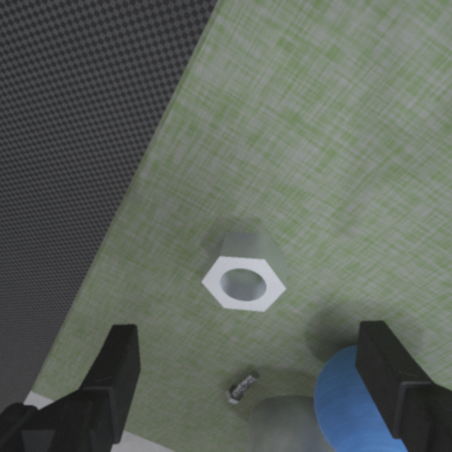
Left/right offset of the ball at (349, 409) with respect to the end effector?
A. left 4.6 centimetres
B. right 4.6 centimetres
B. right 4.6 centimetres
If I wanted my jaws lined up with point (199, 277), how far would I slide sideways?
Left 2.0 centimetres
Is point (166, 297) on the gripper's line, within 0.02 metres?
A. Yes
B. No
B. No
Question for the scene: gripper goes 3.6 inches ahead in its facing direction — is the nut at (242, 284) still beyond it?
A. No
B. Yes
A. No
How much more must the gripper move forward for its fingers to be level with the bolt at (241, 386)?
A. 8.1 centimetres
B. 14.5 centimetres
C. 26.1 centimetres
A. 8.1 centimetres
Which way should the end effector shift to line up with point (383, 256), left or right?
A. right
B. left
A. right
